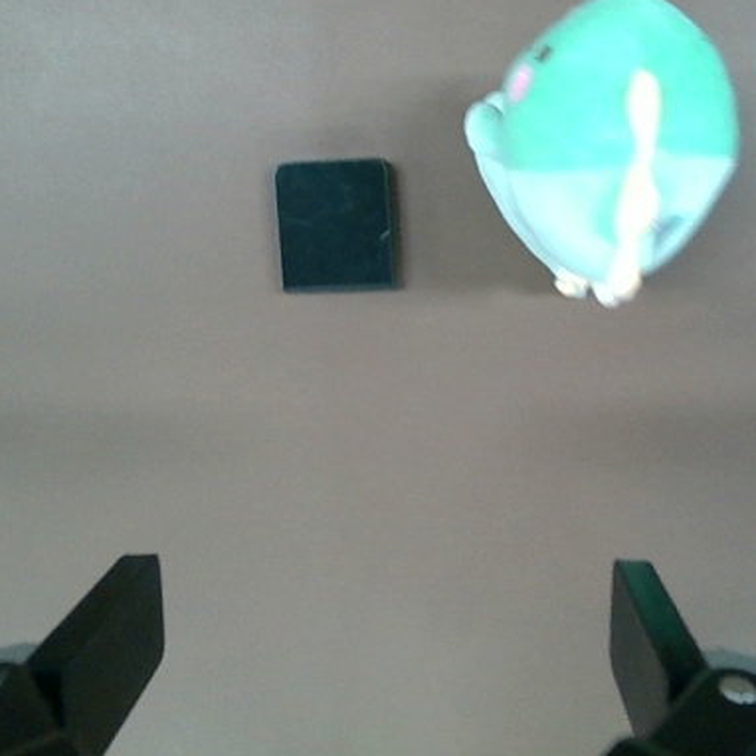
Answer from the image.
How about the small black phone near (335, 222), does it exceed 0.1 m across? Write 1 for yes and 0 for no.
0
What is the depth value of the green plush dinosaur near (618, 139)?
Approximately 0.310 m.
